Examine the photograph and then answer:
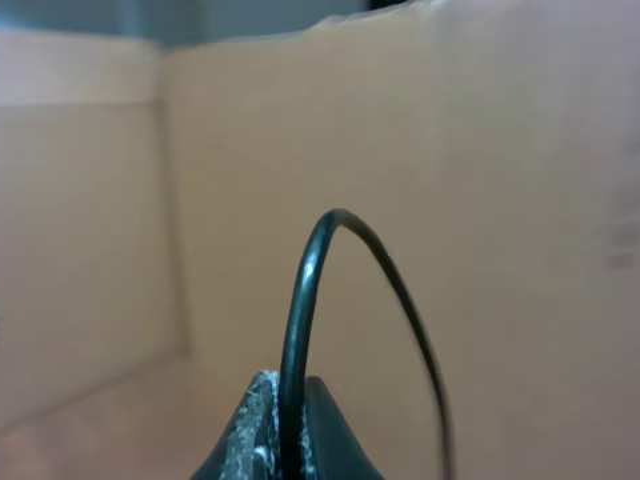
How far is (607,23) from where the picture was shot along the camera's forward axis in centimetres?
34.5

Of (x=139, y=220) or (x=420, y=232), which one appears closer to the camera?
(x=420, y=232)

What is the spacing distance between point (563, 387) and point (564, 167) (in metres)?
0.216

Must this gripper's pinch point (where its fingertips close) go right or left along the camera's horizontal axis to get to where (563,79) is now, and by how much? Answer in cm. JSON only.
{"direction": "right", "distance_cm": 21.1}

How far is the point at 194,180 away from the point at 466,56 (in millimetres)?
614

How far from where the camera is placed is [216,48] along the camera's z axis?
73.1 centimetres

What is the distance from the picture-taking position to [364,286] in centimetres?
60.1

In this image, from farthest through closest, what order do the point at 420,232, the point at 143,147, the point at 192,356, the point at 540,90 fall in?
the point at 192,356
the point at 143,147
the point at 420,232
the point at 540,90

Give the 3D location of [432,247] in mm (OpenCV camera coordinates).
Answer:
(130, 8, 508)

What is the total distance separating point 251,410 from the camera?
0.243ft

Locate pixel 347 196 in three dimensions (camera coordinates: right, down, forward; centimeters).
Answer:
(3.6, -5.8, 58.5)

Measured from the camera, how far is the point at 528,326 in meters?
0.448

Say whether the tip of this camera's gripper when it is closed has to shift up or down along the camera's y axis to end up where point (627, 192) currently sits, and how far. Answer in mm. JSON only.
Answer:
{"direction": "up", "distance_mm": 73}

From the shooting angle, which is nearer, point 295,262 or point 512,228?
point 512,228

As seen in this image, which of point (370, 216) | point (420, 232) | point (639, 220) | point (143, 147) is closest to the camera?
point (639, 220)

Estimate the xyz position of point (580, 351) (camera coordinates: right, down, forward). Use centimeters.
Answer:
(24.5, 10.5, 41.8)

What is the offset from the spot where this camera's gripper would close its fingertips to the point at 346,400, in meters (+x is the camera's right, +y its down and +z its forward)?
(0.045, 0.220, 0.594)

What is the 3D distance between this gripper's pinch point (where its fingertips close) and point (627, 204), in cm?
37.7

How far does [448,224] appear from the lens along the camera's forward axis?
0.487 m

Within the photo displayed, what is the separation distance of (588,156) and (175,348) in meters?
1.089

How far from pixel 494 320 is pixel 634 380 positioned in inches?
5.01

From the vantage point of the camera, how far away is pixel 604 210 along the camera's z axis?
1.234 feet

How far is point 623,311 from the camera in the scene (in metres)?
0.384

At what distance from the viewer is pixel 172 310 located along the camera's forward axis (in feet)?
3.783

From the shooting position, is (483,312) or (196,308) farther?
(196,308)

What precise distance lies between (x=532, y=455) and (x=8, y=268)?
3.159 feet

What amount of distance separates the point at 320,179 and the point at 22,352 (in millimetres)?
783
